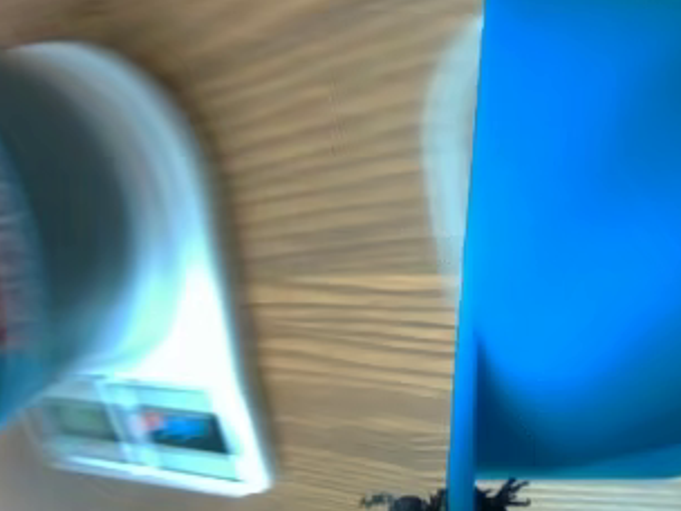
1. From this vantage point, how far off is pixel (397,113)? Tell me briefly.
Depth: 28.6 centimetres.
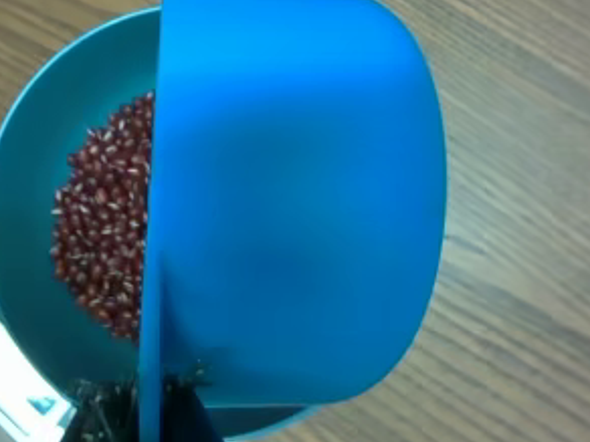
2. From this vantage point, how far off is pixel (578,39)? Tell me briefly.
Depth: 35.6 centimetres.
